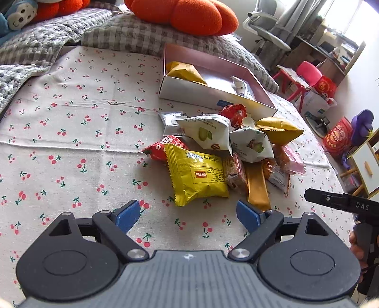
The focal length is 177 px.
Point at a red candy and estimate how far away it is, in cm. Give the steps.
Position in the image: (234, 114)
Endpoints: (227, 105), (242, 121)
Size in pixels = sqrt((242 - 227)^2 + (121 - 105)^2) = 22 px
Real size ≈ 3.4 cm
Distance from the camera = focal length * real size / size in pixels = 177 * 3.4 / 22 = 27.4 cm
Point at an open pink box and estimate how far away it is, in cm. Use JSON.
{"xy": [213, 92], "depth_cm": 29.7}
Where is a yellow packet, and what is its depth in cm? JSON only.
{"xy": [197, 174], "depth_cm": 18.1}
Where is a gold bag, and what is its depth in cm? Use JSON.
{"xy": [279, 130], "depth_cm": 23.0}
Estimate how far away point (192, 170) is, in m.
0.180
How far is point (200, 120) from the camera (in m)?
0.223
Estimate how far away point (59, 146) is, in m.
0.185
